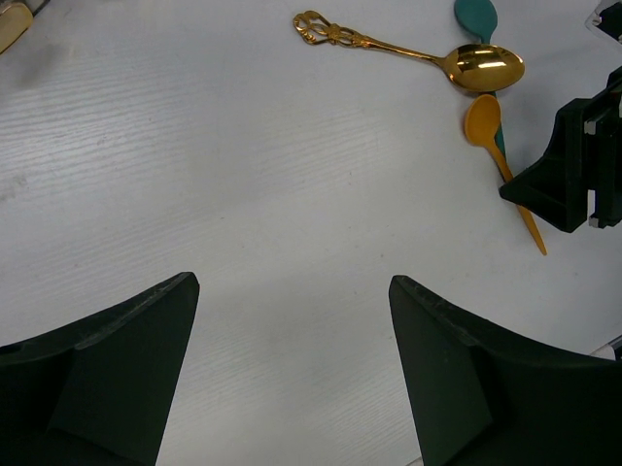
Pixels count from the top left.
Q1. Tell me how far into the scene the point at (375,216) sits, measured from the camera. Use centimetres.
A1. Around 31.9 cm

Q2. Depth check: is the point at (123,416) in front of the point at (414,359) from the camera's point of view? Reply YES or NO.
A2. YES

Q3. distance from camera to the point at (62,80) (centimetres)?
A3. Around 24.5 cm

